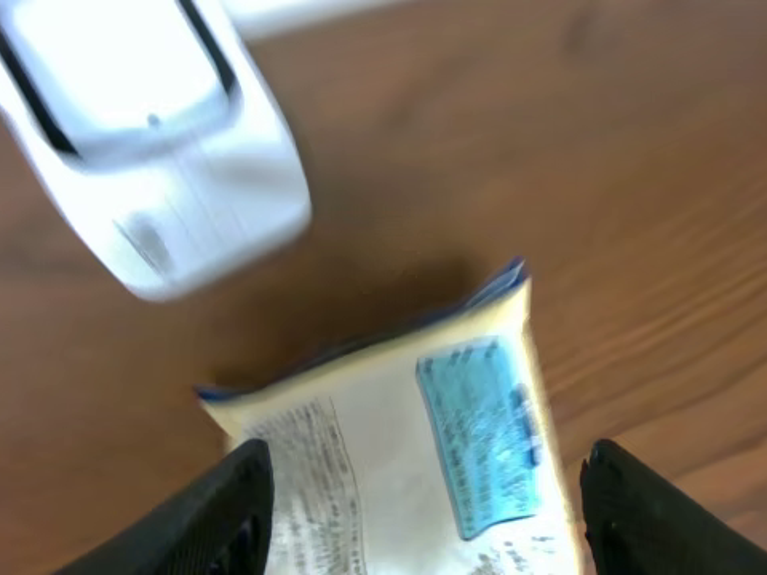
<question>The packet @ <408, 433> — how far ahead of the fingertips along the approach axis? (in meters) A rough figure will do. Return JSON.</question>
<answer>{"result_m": 0.06}</answer>
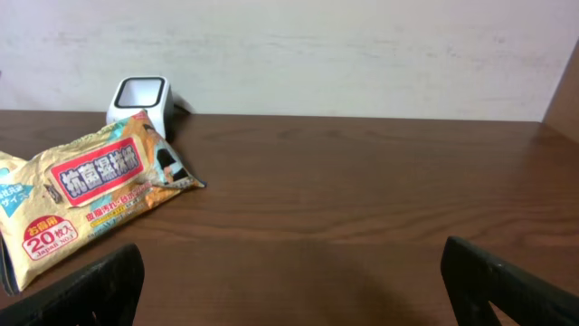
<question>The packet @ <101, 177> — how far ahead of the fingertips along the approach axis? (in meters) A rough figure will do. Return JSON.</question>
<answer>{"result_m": 0.21}</answer>
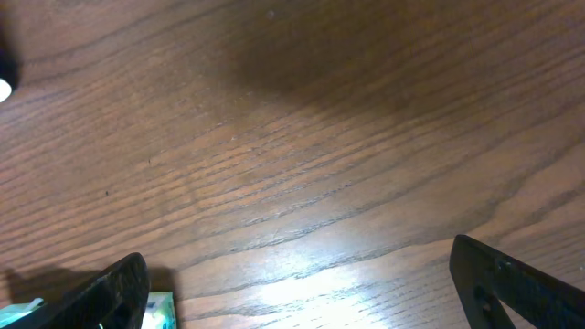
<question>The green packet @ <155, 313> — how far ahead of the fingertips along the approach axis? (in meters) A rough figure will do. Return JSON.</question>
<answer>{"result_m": 0.05}</answer>
